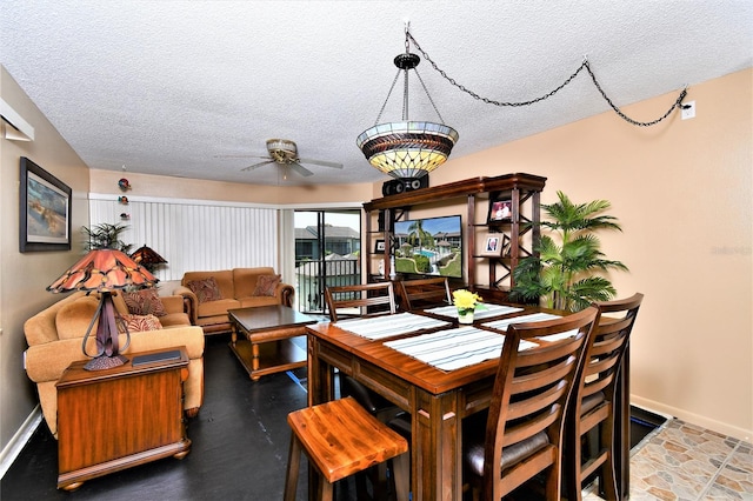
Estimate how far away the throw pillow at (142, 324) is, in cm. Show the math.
Endpoints: (124, 323), (160, 321)
Physical size ≈ 28.1 cm
Apparent size = √((160 − 124)² + (323 − 321)²) = 36 px
Focal length ≈ 330 px
Distance = focal length × physical size / apparent size = 330 × 28.1 / 36 = 257.6 cm
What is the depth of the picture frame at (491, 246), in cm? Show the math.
Endpoints: (479, 251), (507, 251)
Physical size ≈ 31.6 cm
Apparent size = 507 − 479 = 28 px
Distance = focal length × physical size / apparent size = 330 × 31.6 / 28 = 372.4 cm
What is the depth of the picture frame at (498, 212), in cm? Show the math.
Endpoints: (488, 211), (512, 211)
Physical size ≈ 25.5 cm
Apparent size = 512 − 488 = 24 px
Distance = focal length × physical size / apparent size = 330 × 25.5 / 24 = 350.6 cm
